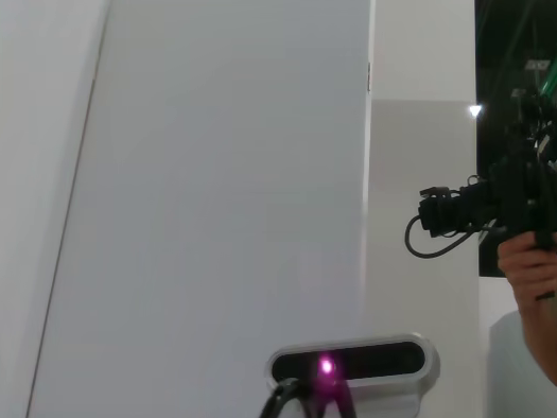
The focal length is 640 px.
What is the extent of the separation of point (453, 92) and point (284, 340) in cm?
137.7

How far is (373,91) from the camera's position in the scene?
1.955m

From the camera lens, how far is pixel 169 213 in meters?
0.819

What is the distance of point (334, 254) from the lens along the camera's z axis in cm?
77.6

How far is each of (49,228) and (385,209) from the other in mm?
1181

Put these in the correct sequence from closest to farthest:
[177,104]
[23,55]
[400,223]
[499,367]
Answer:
[23,55]
[177,104]
[400,223]
[499,367]

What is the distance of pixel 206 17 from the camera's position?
92.6 centimetres

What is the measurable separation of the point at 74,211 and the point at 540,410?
1.660m

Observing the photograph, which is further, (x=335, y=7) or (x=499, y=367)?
(x=499, y=367)

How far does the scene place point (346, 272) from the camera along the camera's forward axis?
766mm

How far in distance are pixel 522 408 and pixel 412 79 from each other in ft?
3.735

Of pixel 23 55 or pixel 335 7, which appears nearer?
pixel 23 55

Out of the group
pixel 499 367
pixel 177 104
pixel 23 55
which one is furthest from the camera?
pixel 499 367

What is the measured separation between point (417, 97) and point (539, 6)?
2337mm

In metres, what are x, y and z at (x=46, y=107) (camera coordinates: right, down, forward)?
(-0.275, -0.120, 0.783)

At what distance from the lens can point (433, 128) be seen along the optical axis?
1.891m

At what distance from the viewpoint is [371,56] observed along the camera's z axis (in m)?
0.887

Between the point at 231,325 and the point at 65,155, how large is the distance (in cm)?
30.3

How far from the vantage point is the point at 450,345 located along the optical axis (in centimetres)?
166.5

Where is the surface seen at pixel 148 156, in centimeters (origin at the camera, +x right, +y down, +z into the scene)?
(-17.0, -6.9, 85.2)

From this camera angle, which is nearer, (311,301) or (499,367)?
(311,301)

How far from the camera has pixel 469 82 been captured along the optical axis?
1928 mm

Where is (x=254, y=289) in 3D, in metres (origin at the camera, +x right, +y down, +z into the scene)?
(-0.029, 0.096, 0.772)
